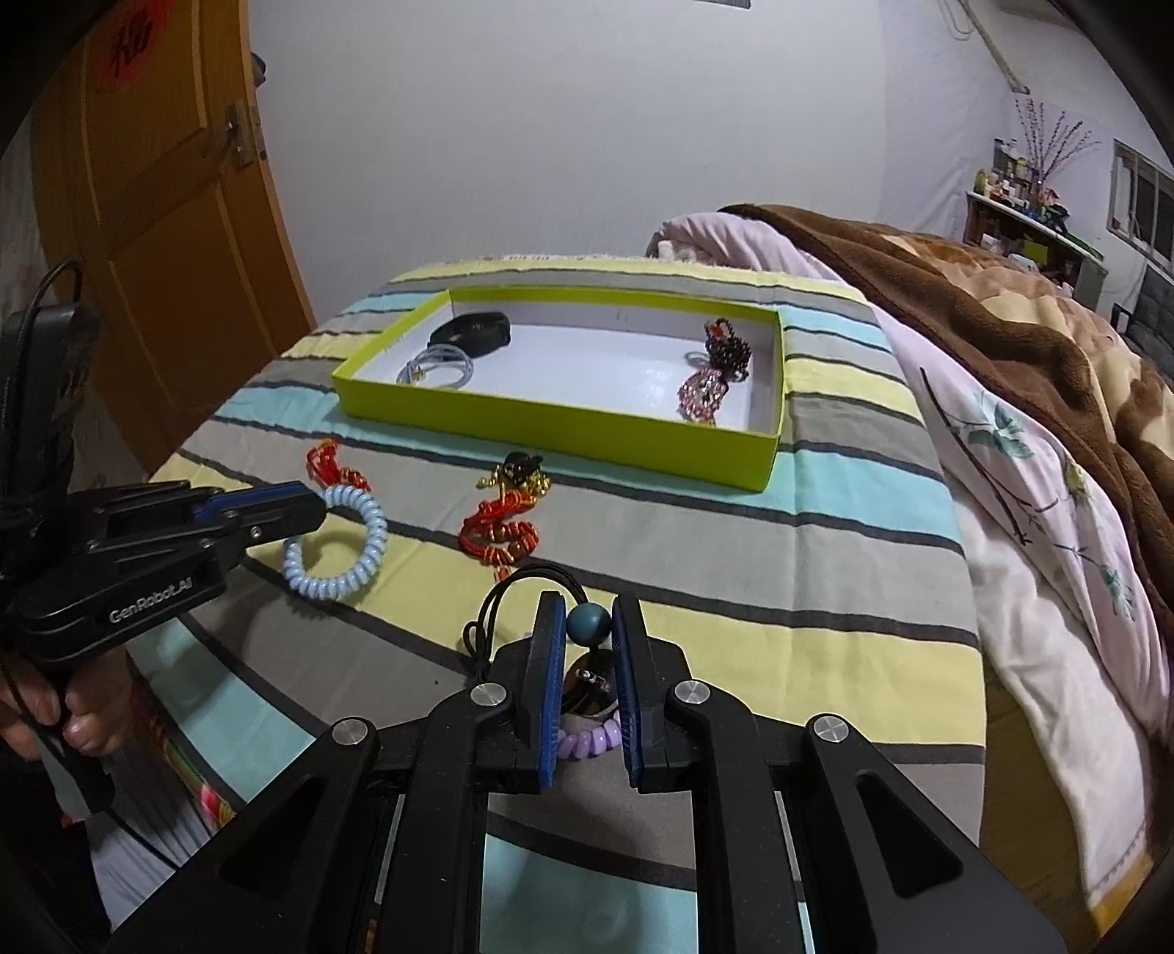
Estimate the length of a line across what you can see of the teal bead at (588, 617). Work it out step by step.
Physical size: about 1.2 cm
Opposite edges: (588, 602), (588, 647)
Size in the image = 647 - 602 = 45 px
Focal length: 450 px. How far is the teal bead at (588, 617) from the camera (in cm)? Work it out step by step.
Depth = focal length * physical size / size in the image = 450 * 1.2 / 45 = 12.0 cm
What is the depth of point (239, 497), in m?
0.152
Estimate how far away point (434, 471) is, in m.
0.238
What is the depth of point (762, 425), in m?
0.238
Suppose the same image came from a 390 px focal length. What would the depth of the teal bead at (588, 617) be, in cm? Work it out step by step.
Depth = focal length * physical size / size in the image = 390 * 1.2 / 45 = 10.4 cm
